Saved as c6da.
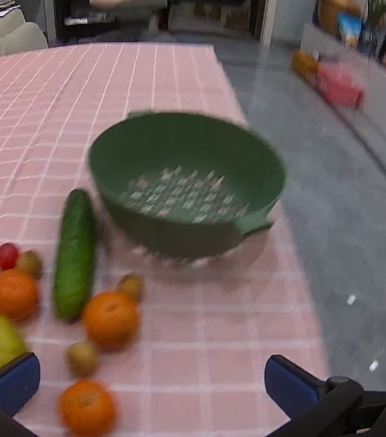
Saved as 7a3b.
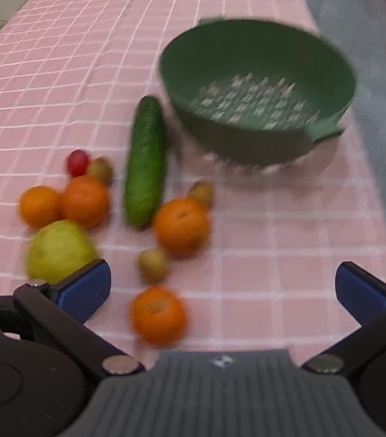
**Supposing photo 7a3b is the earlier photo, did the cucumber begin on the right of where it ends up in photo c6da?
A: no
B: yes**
B: yes

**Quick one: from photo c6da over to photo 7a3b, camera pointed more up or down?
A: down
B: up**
A: down

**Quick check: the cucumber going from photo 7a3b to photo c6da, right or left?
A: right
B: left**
B: left

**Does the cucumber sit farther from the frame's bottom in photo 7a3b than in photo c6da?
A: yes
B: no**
A: yes

